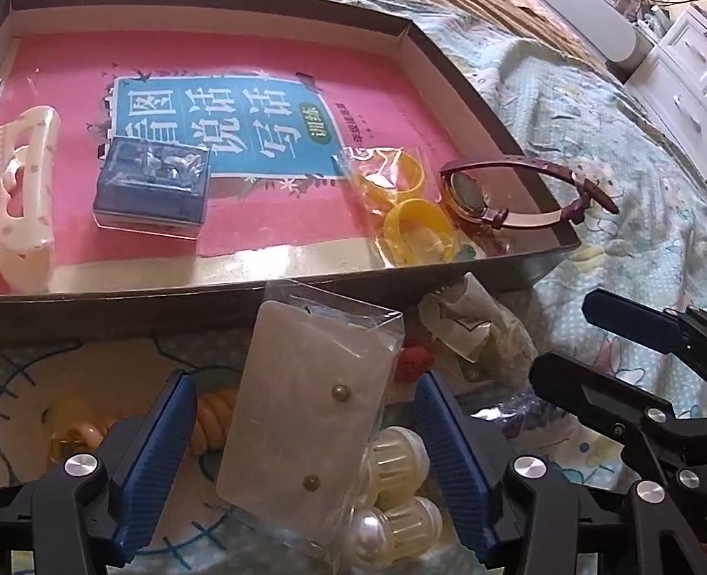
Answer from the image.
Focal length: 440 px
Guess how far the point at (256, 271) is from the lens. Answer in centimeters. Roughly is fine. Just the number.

17

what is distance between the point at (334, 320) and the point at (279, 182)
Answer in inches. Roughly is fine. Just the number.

4

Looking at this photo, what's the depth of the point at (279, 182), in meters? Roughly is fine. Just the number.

0.20

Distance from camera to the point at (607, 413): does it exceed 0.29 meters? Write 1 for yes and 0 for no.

0

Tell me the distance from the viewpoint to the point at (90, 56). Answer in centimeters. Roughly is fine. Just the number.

20

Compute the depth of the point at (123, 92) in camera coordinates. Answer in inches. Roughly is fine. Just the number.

8

